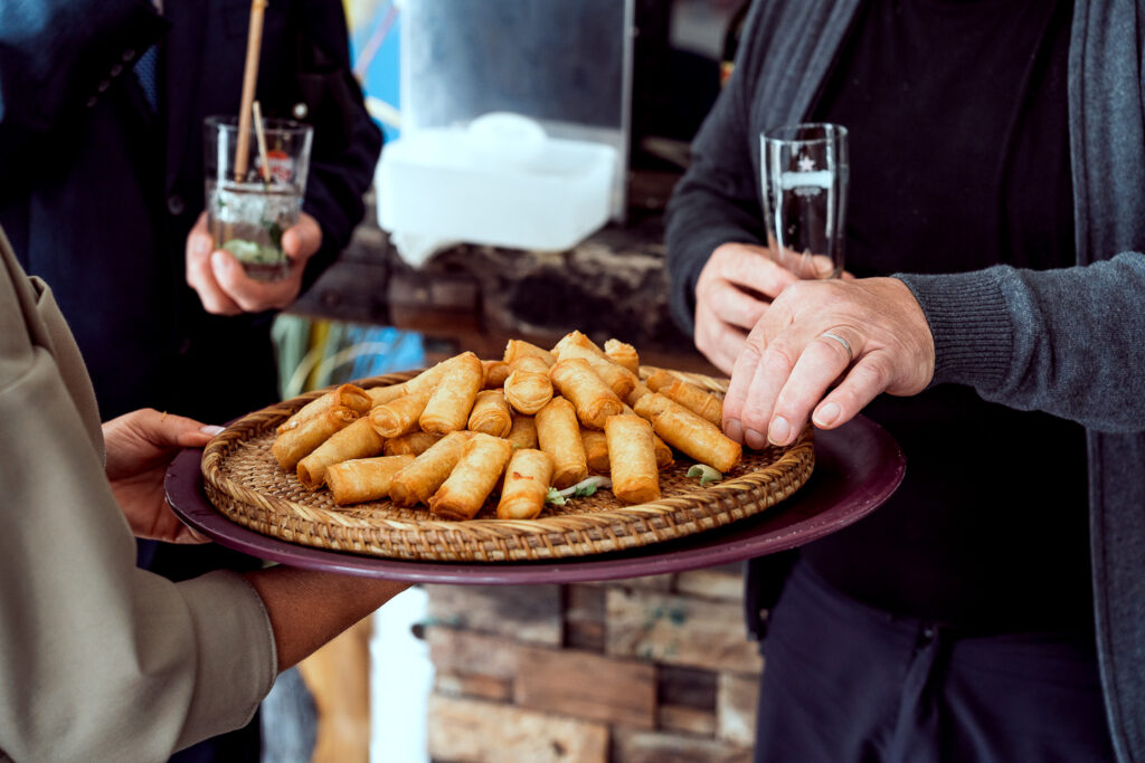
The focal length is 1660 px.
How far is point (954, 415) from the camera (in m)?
1.299
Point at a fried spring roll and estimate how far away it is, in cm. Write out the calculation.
Pixel: (689, 432)
Endpoints: (639, 399), (737, 463)
Apparent span = √((737 - 639)² + (463 - 399)²) = 117 px
True span ≈ 7.8 cm
Depth = focal length · true span / apparent span = 1660 · 7.8 / 117 = 110.7 cm
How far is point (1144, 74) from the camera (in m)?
1.178
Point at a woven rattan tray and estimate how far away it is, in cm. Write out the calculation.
Pixel: (485, 533)
Endpoints: (210, 502), (793, 492)
Apparent span = √((793 - 210)² + (502 - 492)²) = 583 px
True span ≈ 34.9 cm
Depth = focal length · true span / apparent span = 1660 · 34.9 / 583 = 99.4 cm
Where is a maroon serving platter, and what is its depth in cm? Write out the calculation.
Pixel: (767, 531)
Endpoints: (183, 520), (893, 490)
Apparent span = √((893 - 183)² + (520 - 490)²) = 711 px
True span ≈ 42.7 cm
Depth = focal length · true span / apparent span = 1660 · 42.7 / 711 = 99.7 cm
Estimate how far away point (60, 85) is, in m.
1.388
